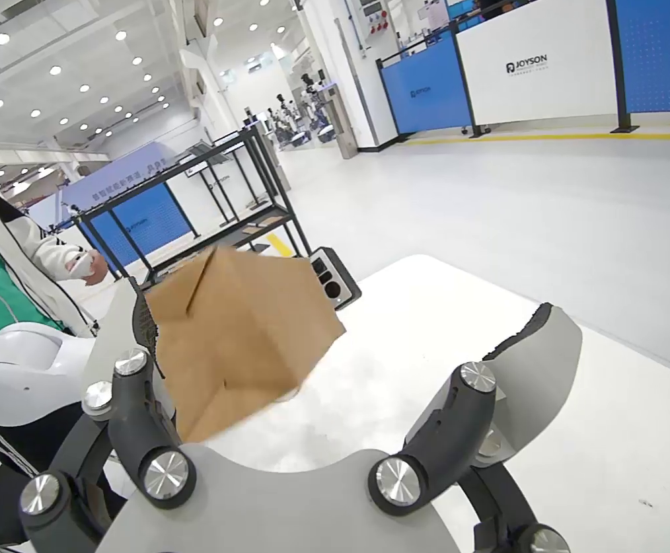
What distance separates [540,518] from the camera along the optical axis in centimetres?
30.7

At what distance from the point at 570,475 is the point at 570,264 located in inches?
54.58

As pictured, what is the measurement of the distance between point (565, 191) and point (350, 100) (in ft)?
9.397

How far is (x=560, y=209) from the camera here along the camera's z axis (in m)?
1.795

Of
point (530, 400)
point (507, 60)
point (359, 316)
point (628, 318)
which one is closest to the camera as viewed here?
point (530, 400)

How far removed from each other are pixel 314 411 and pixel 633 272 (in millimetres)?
1428

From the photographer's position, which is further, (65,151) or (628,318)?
(65,151)

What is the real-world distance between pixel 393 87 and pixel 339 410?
13.605 ft

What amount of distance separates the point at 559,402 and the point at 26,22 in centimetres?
520.8

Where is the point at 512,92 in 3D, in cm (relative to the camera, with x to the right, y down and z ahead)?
(147.4, -153.0, 267.9)

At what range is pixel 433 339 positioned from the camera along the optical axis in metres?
0.536

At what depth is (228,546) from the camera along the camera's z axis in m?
0.050

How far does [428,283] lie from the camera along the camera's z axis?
2.145 feet

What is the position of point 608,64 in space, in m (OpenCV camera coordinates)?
(1.769, -1.356, 2.022)

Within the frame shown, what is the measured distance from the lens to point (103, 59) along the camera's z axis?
396.1 cm

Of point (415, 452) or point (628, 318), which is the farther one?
point (628, 318)

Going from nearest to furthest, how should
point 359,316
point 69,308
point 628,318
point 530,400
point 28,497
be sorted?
1. point 28,497
2. point 530,400
3. point 359,316
4. point 69,308
5. point 628,318

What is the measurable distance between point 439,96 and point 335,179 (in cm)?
150.0

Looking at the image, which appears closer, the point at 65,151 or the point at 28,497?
the point at 28,497

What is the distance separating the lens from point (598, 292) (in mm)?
1282

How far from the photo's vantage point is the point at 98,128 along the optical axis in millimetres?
4585

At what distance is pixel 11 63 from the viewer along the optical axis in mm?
3046

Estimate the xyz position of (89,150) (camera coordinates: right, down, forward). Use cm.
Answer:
(-388.6, -197.7, 447.3)
